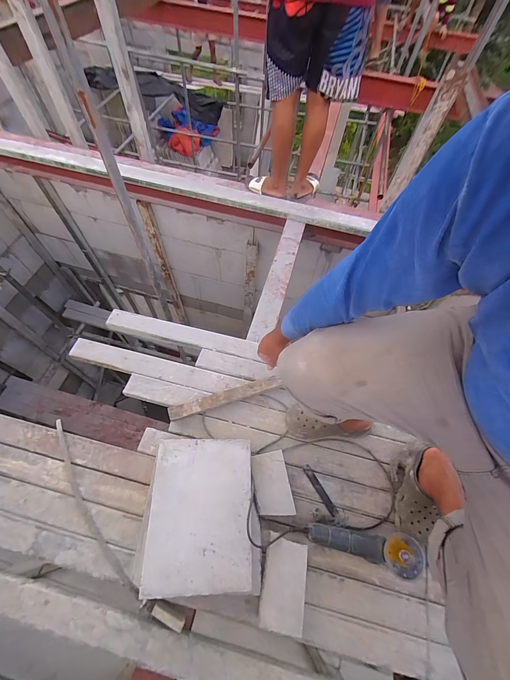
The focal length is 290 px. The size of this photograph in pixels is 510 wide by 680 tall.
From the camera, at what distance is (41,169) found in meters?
1.912

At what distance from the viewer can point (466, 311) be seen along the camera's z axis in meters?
0.500

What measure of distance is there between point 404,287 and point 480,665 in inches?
21.95

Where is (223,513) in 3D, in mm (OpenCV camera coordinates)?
(-84, 463, 765)

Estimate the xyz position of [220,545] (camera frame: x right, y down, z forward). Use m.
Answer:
(-0.088, 0.522, 0.728)

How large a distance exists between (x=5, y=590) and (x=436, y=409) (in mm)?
1113

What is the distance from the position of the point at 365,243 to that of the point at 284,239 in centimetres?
115.2

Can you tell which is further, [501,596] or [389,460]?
[389,460]

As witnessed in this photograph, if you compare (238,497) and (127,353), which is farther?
(127,353)

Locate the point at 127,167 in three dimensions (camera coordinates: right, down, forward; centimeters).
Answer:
(-74.5, -100.6, 167.1)

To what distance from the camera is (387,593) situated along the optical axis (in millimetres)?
781

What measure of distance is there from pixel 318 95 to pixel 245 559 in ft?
5.596

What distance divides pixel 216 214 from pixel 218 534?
5.742 feet

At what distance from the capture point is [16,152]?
5.749 ft

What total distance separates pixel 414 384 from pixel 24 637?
1.448 m

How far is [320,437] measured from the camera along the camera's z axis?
957 mm

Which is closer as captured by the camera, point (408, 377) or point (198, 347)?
point (408, 377)

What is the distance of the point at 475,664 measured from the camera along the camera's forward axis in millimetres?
417

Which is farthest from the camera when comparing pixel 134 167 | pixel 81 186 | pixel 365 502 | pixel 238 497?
pixel 81 186

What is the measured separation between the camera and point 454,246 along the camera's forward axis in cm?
25.5

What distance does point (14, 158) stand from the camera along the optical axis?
179.0cm

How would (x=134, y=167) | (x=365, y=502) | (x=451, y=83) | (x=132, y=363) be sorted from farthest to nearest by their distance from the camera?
(x=134, y=167), (x=451, y=83), (x=132, y=363), (x=365, y=502)

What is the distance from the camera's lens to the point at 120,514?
83.2 centimetres
